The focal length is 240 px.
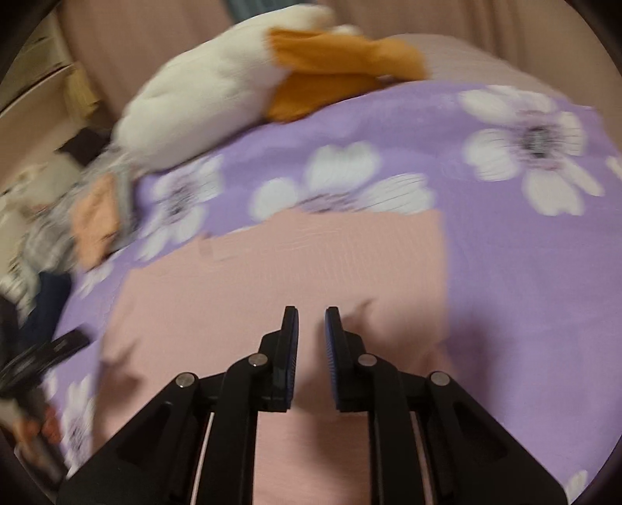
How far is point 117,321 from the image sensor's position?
0.860ft

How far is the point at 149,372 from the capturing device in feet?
0.614

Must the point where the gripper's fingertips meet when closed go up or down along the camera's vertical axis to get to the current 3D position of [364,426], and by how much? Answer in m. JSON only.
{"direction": "down", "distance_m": 0.070}

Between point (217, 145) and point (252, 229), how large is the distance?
176mm

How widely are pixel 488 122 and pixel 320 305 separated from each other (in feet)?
0.859

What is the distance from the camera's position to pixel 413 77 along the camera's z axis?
0.266m

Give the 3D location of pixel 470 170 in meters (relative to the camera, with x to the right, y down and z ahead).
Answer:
(0.172, -0.091, 0.206)

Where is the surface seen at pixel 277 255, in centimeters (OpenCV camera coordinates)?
(-3.4, 0.1, 23.4)

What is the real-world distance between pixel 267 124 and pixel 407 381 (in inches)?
13.77

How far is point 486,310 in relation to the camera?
0.432ft

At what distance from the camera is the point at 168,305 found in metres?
0.242

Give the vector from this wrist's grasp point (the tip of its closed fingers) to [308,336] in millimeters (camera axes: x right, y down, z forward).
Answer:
(-4, 24, 42)

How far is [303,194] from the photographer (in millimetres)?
276

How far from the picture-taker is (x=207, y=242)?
11.47 inches

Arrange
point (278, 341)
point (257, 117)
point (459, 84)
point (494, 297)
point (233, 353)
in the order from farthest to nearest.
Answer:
point (257, 117)
point (459, 84)
point (233, 353)
point (494, 297)
point (278, 341)

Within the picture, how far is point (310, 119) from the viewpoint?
272 mm

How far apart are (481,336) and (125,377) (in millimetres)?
355

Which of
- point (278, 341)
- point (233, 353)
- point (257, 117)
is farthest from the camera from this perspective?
point (257, 117)

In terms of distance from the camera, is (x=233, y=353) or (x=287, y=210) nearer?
(x=233, y=353)

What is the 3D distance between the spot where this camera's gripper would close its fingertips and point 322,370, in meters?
0.049

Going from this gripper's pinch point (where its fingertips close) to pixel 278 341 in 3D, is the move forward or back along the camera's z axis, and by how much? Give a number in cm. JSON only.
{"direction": "back", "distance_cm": 3.7}

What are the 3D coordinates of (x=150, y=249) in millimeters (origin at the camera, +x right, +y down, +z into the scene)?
(-282, -8, 350)

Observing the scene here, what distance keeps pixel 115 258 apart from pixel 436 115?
0.648 meters

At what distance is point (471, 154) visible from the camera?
0.204 meters

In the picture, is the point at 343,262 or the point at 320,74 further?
the point at 320,74

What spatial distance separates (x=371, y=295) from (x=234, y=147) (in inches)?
11.37

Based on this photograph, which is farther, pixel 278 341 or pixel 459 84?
pixel 459 84
